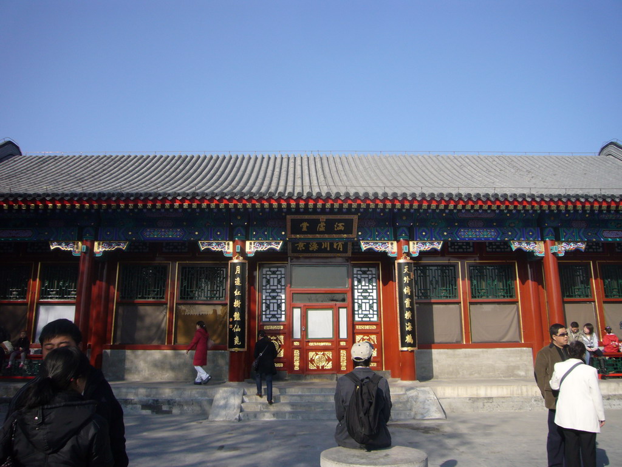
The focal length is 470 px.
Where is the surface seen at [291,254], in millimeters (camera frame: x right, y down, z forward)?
(-412, 438, 9883)

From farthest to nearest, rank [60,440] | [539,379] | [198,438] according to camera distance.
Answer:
[198,438]
[539,379]
[60,440]

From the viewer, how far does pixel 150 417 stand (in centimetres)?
794

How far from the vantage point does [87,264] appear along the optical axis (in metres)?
9.45

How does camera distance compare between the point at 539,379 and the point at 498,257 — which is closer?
the point at 539,379

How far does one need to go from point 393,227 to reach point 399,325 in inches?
77.7

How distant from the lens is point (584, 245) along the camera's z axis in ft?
32.0

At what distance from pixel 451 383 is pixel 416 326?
1425 millimetres

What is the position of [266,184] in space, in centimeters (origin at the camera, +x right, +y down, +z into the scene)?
(-106, -116, 1118)

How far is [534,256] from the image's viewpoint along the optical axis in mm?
10070

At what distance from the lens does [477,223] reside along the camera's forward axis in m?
9.84

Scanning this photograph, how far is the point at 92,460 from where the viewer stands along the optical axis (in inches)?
82.0

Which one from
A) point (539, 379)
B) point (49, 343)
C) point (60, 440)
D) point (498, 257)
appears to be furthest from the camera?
point (498, 257)

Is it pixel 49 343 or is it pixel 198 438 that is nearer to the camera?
pixel 49 343

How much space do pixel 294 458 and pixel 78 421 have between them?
13.1 feet

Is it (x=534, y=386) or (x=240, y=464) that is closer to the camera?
(x=240, y=464)

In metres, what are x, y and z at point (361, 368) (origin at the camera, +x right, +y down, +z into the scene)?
(0.37, 0.99, 3.46)

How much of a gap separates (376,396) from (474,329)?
296 inches

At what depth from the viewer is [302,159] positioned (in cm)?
1412

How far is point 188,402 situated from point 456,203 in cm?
599

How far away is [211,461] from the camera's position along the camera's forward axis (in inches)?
215

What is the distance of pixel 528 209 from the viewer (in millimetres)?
8859

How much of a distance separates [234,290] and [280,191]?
2.11 metres
